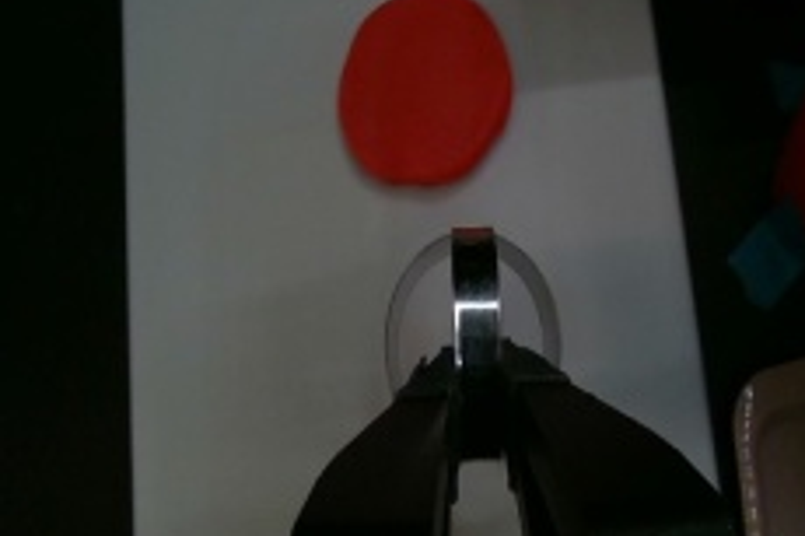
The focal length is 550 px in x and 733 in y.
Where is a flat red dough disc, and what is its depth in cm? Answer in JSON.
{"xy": [428, 85], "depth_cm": 25.0}
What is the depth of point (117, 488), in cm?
26.1
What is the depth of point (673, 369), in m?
0.234
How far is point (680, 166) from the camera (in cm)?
24.5
